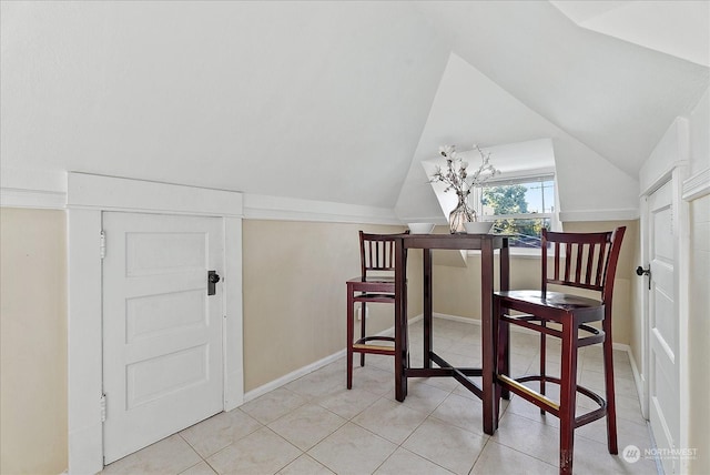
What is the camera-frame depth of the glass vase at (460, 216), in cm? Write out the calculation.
Opposite edges: (461, 195), (461, 232)
True size across the line of sight ~ 24.6 cm
Size in pixels = 232 - 195 = 37 px
Focal length ~ 310 px
Distance = focal length * true size / size in pixels = 310 * 24.6 / 37 = 206.1 cm
